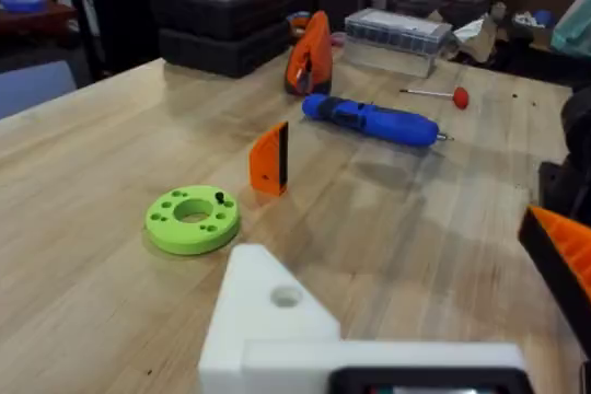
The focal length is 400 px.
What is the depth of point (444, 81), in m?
0.817
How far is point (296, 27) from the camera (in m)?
0.872
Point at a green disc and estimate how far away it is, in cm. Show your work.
Location: (193, 218)
Edges: (146, 219), (239, 219)
Apparent span = 239 − 146 = 93 px
Actual span ≈ 8.7 cm
Depth = focal length × actual span / apparent span = 400 × 8.7 / 93 = 37.4 cm
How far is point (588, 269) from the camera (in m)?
0.159
